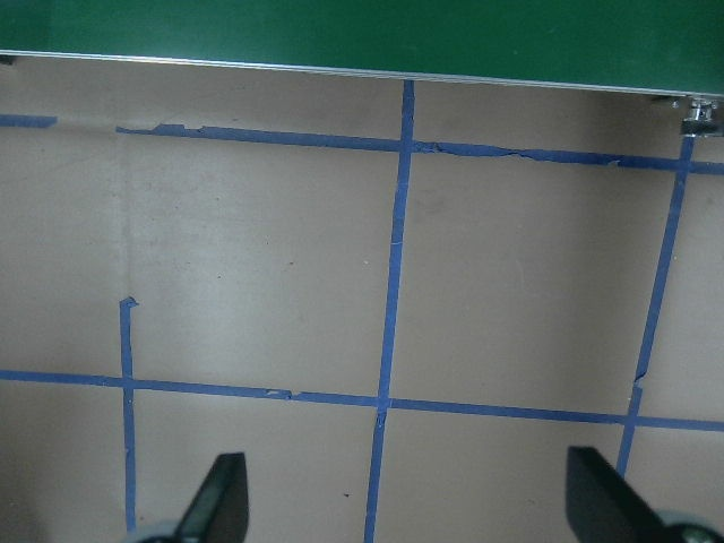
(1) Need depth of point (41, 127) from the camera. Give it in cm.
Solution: 45.1 centimeters.
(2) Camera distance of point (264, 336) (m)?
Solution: 0.491 meters.
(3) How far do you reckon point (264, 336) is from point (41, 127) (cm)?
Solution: 26.6 centimeters.
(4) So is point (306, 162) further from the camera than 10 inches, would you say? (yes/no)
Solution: Yes.
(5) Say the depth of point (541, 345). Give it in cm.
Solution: 48.7 centimeters.
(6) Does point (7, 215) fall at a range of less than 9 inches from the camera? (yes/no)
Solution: No.
